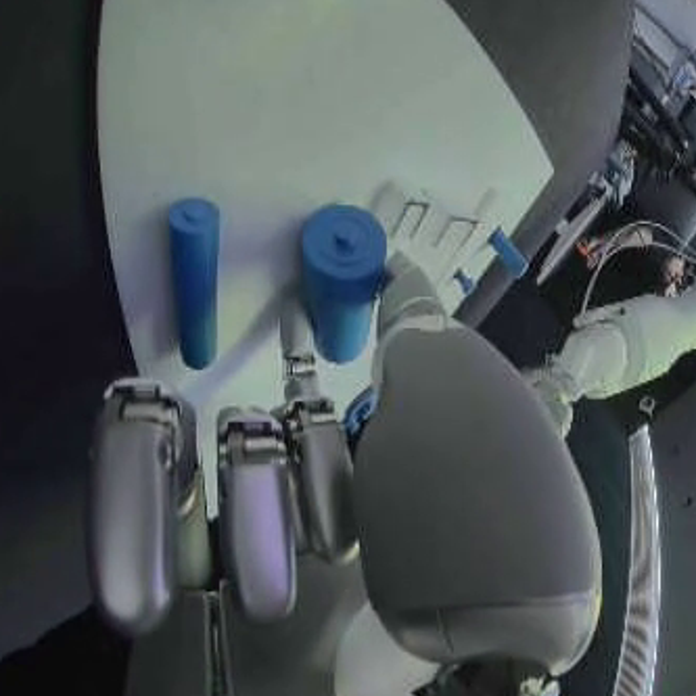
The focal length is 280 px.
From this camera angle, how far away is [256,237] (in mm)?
98

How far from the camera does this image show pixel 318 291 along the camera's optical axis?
0.11 metres

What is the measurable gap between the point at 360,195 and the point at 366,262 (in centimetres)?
3.1

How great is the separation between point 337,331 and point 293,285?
0.092ft

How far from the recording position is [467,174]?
15.7cm

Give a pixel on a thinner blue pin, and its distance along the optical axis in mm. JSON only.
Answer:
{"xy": [191, 274], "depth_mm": 72}

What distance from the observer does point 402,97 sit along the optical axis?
92mm

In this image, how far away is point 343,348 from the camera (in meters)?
0.13

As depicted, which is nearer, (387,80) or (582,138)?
(387,80)

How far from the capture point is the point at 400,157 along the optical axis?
115mm

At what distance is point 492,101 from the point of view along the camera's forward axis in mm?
120

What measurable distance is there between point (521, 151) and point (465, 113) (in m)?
0.10

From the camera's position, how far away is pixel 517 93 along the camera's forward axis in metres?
0.13

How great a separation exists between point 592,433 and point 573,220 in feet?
4.16

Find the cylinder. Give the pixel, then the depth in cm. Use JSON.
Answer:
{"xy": [343, 274], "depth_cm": 10.2}

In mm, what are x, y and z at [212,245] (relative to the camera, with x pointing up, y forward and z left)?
(23, 71, 37)

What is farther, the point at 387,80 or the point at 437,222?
the point at 437,222

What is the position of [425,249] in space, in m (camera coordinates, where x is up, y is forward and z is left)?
(0.047, 0.157, -0.045)

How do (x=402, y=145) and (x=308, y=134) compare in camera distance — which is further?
(x=402, y=145)
